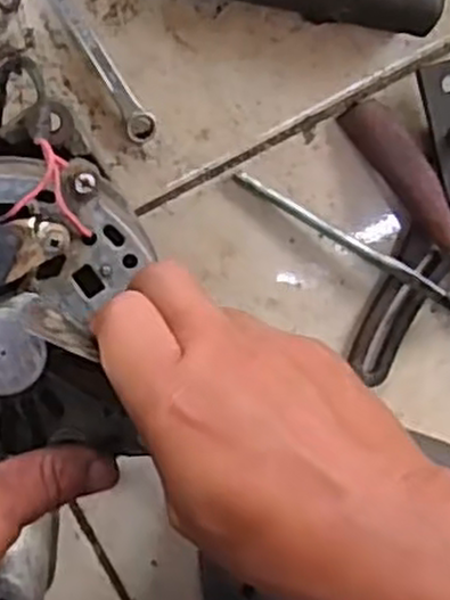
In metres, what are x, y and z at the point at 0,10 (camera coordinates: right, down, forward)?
(-0.127, -0.164, 0.446)

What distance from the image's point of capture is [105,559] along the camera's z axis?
20.94 inches

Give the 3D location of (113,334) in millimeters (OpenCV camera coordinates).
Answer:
(-38, 11, 283)

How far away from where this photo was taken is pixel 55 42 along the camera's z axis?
1.506 ft

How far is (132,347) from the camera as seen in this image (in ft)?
0.92

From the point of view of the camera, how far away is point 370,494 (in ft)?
0.88

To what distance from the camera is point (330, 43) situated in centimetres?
49.0

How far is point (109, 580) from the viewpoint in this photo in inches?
21.05

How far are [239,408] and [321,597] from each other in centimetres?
5.9

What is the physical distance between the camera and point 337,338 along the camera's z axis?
52.5 cm

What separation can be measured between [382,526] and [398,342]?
0.894ft

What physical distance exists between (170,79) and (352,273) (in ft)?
0.53

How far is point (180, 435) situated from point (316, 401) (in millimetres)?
46

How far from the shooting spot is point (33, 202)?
32.6 centimetres

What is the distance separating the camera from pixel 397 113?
0.51 meters

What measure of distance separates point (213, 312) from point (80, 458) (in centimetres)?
9.3

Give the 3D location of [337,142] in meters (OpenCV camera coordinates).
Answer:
(0.068, -0.096, 0.503)

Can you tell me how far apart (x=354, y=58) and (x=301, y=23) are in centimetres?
3.9
